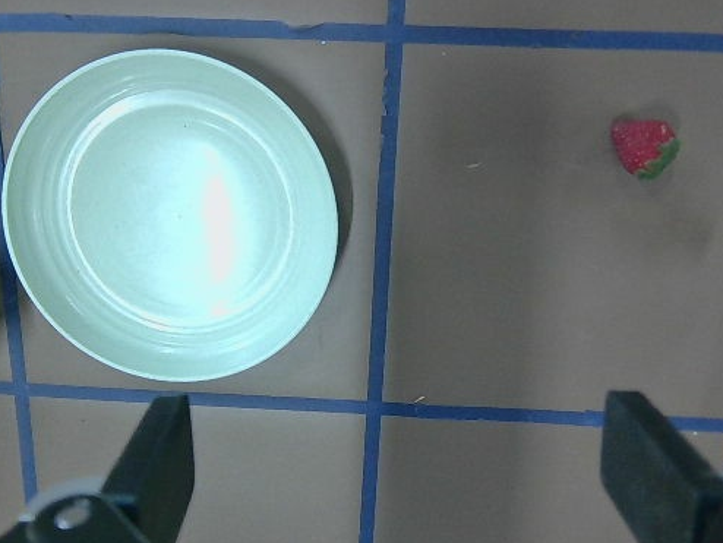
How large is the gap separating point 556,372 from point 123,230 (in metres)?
0.285

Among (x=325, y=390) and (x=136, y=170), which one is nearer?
(x=136, y=170)

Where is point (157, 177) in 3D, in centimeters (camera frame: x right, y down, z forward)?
(-12.1, -5.6, 40.3)

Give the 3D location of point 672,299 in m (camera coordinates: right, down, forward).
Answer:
(0.190, 0.017, 0.424)

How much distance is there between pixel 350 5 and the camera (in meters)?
0.377

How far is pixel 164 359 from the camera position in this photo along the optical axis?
0.424 metres

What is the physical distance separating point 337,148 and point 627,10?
177 mm

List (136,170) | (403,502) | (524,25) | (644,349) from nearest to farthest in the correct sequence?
(524,25)
(136,170)
(644,349)
(403,502)

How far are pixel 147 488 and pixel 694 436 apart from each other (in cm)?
42.8

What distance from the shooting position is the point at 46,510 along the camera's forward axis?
3.91 inches

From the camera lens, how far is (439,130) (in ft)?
1.301

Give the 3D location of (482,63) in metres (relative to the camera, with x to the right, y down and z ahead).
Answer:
(0.068, -0.118, 0.384)

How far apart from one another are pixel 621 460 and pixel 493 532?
1.225 ft

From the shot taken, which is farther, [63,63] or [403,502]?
[403,502]

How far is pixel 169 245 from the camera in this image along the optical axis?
1.362ft

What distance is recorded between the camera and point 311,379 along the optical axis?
44.8 centimetres

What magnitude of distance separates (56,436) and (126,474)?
402 millimetres

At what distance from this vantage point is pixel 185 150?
1.303 ft

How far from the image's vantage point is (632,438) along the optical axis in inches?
5.18

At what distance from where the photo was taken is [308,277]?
40.7 centimetres

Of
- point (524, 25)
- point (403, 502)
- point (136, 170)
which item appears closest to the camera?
point (524, 25)

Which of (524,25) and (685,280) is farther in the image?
(685,280)

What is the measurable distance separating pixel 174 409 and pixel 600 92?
332 millimetres
